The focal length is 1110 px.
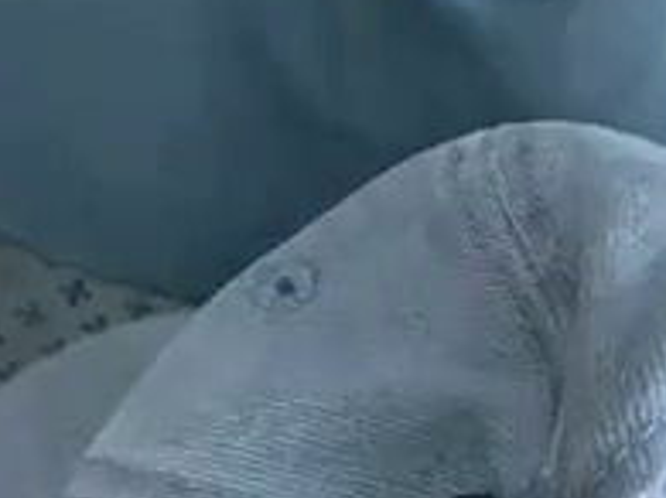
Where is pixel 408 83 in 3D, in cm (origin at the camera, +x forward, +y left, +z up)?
(23.0, -1.6, 3.4)

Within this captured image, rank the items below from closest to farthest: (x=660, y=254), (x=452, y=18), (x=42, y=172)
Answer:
(x=660, y=254), (x=452, y=18), (x=42, y=172)

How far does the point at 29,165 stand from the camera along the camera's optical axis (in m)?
0.27

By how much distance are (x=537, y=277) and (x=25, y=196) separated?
0.589 feet

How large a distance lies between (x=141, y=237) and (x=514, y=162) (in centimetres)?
15.6

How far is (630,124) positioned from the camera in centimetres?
22.3

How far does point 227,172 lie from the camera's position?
26.2 centimetres

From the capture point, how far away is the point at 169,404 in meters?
0.14

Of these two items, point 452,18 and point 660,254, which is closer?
point 660,254

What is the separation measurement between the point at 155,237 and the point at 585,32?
0.371ft

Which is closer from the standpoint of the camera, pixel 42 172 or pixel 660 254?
pixel 660 254

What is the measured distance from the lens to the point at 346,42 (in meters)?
0.24

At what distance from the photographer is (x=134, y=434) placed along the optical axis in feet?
0.45

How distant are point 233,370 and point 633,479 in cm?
6.1

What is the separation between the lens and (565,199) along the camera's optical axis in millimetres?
124

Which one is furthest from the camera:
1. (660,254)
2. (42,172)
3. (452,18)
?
(42,172)

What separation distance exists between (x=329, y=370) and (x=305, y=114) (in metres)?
0.12

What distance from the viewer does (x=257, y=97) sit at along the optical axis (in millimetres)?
254

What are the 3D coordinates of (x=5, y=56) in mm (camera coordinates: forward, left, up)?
(271, 75, 44)

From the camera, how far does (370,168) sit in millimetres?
239

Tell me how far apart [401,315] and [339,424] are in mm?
15

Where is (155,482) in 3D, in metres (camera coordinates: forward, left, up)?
(0.133, 0.021, -0.028)
